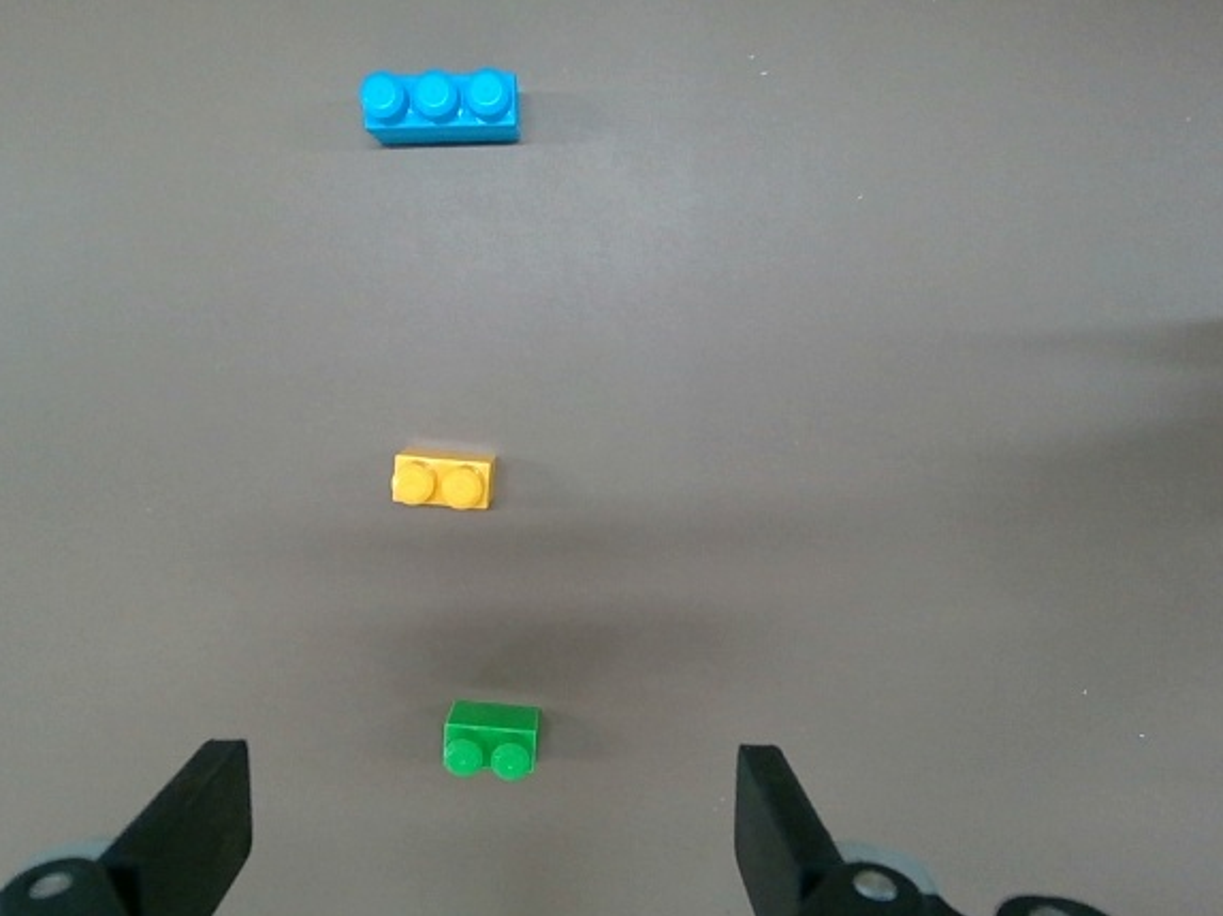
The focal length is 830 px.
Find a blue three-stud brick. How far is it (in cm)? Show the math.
Pixel: (425, 109)
Edges: (364, 108), (517, 105)
Size in the image = sqrt((517 - 364)^2 + (108 - 105)^2) = 153 px
True size ≈ 9.3 cm
Depth = focal length * true size / size in the image = 830 * 9.3 / 153 = 50.5 cm
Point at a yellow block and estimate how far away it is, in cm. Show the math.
Pixel: (430, 475)
Edges: (394, 475), (492, 483)
Size in the image = sqrt((492 - 394)^2 + (483 - 475)^2) = 98 px
True size ≈ 6.2 cm
Depth = focal length * true size / size in the image = 830 * 6.2 / 98 = 52.5 cm
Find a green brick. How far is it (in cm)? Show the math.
Pixel: (491, 735)
Edges: (443, 736), (537, 744)
Size in the image = sqrt((537 - 443)^2 + (744 - 736)^2) = 94 px
True size ≈ 6.4 cm
Depth = focal length * true size / size in the image = 830 * 6.4 / 94 = 56.5 cm
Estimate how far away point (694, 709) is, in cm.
59.2
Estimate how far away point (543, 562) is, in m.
0.581
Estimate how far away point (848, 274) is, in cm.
54.7
